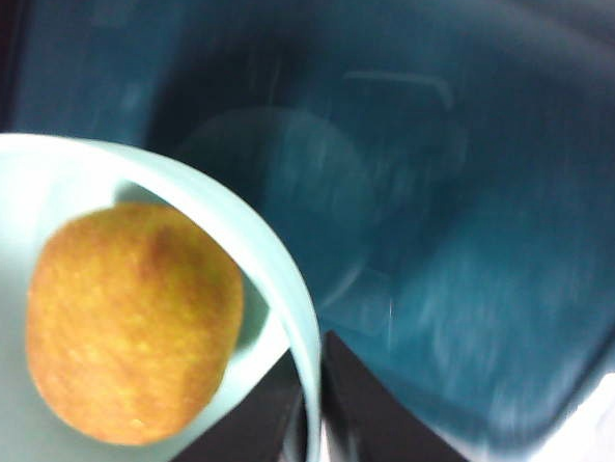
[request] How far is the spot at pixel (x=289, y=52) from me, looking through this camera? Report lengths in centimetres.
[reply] That's 16.4 centimetres.
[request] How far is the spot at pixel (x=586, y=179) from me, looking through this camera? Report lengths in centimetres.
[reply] That's 15.8 centimetres.
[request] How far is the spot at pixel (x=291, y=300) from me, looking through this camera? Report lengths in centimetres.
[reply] That's 9.6 centimetres.
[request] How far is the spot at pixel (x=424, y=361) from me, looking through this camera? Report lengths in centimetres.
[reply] That's 18.4 centimetres.
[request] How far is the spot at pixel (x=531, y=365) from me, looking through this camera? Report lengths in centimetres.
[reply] That's 17.7 centimetres.
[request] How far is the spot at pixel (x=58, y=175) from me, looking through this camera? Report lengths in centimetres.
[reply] That's 13.0 centimetres.
